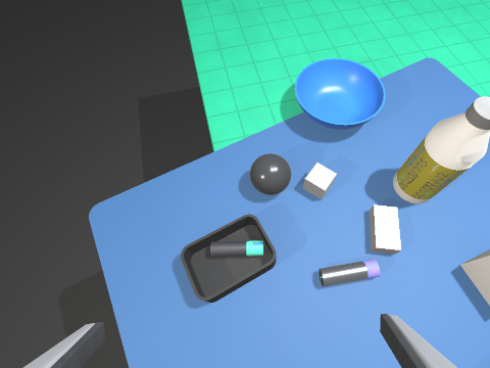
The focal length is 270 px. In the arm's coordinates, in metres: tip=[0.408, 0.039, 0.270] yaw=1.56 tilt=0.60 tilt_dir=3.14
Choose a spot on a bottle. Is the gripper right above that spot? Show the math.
Bottle: pixel (448, 150)
Where the gripper would land if it went straight down: (266, 323)
Gap right in the picture ≈ 0.196 m
Gap up in the picture ≈ 0.157 m
Picture right, in the arm's axes = (cos(yaw), sin(yaw)) = (cos(1.56), sin(1.56)) = (0.011, 1.000)
Picture up, in the arm's axes = (-sin(yaw), cos(yaw)) = (-1.000, 0.011)
Move = gap right · picture right + gap up · picture up = 0.196 · (0.011, 1.000) + 0.157 · (-1.000, 0.011) = (-0.155, 0.198) m
Goal = tip + move = (0.408, 0.039) + (-0.155, 0.198) = (0.253, 0.237) m
Length of the move = √((-0.155)² + 0.198²) = 0.251 m
Lined up (within 0.02 m)? 0.251 ≥ 0.02, so no
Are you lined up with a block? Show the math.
Block: pixel (384, 229)
Where the gripper would land if it went straight down: (266, 323)
Gap right in the picture ≈ 0.152 m
Gap up in the picture ≈ 0.104 m
Picture right, in the arm's axes = (cos(yaw), sin(yaw)) = (cos(1.56), sin(1.56)) = (0.011, 1.000)
Picture up, in the arm's axes = (-sin(yaw), cos(yaw)) = (-1.000, 0.011)
Move = gap right · picture right + gap up · picture up = 0.152 · (0.011, 1.000) + 0.104 · (-1.000, 0.011) = (-0.102, 0.153) m
Goal = tip + move = (0.408, 0.039) + (-0.102, 0.153) = (0.306, 0.192) m
Length of the move = √((-0.102)² + 0.153²) = 0.184 m
Lined up (within 0.02 m)? 0.184 ≥ 0.02, so no
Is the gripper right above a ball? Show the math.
Ball: pixel (270, 174)
Where the gripper would land if it went straight down: (266, 323)
Gap right in the picture ≈ 0.007 m
Gap up in the picture ≈ 0.168 m
Picture right, in the arm's axes = (cos(yaw), sin(yaw)) = (cos(1.56), sin(1.56)) = (0.011, 1.000)
Picture up, in the arm's axes = (-sin(yaw), cos(yaw)) = (-1.000, 0.011)
Move = gap right · picture right + gap up · picture up = 0.007 · (0.011, 1.000) + 0.168 · (-1.000, 0.011) = (-0.168, 0.009) m
Goal = tip + move = (0.408, 0.039) + (-0.168, 0.009) = (0.240, 0.048) m
Length of the move = √((-0.168)² + 0.009²) = 0.168 m
Lined up (within 0.02 m)? 0.168 ≥ 0.02, so no
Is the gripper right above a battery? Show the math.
Battery: pixel (236, 248)
Where the gripper would land if it went straight down: (266, 323)
Gap right in the picture ≈ -0.036 m
Gap up in the picture ≈ 0.083 m
Picture right, in the arm's axes = (cos(yaw), sin(yaw)) = (cos(1.56), sin(1.56)) = (0.011, 1.000)
Picture up, in the arm's axes = (-sin(yaw), cos(yaw)) = (-1.000, 0.011)
Move = gap right · picture right + gap up · picture up = -0.036 · (0.011, 1.000) + 0.083 · (-1.000, 0.011) = (-0.083, -0.035) m
Goal = tip + move = (0.408, 0.039) + (-0.083, -0.035) = (0.325, 0.004) m
Length of the move = √((-0.083)² + (-0.035)²) = 0.090 m
Lined up (within 0.02 m)? 0.090 ≥ 0.02, so no
